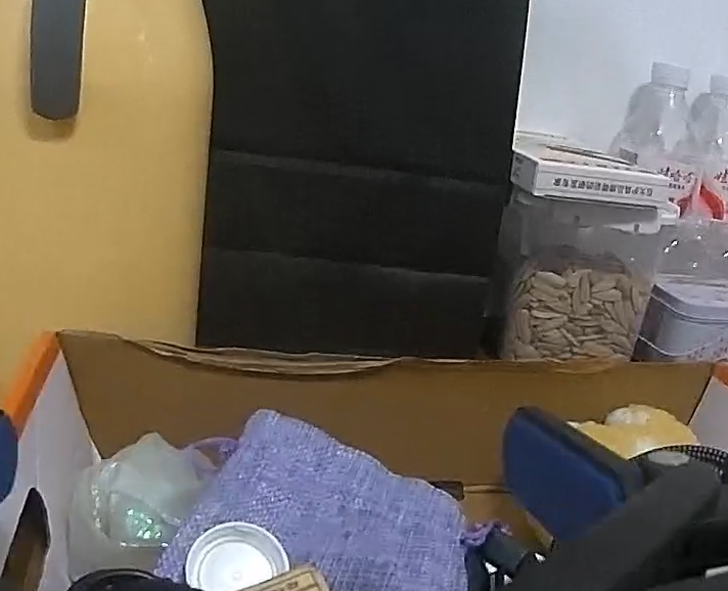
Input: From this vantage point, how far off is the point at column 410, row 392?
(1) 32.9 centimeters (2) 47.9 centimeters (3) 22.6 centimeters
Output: 1
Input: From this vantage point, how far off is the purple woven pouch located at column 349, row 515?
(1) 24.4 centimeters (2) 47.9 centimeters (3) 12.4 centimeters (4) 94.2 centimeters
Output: 1
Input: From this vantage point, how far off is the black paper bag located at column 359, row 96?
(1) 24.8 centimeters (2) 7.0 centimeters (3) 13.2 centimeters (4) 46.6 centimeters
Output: 4
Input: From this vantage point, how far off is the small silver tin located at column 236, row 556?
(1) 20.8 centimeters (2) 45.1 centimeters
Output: 1
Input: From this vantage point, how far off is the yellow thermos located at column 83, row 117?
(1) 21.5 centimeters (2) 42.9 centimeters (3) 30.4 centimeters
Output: 3
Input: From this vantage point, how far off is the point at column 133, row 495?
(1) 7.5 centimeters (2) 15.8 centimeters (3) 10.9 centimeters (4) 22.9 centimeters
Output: 4
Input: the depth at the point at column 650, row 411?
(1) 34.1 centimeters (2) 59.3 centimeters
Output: 1
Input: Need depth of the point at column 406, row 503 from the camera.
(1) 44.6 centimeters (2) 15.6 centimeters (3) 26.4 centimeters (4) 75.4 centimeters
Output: 3
